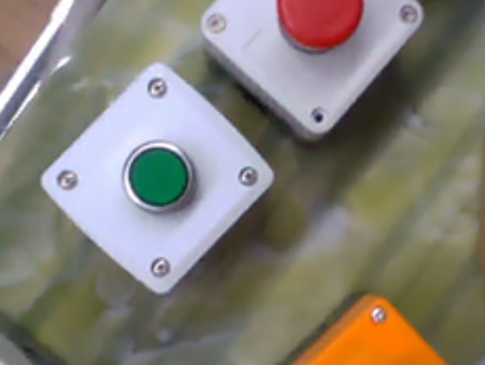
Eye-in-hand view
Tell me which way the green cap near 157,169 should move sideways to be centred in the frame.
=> Right.
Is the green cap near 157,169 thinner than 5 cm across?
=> Yes.
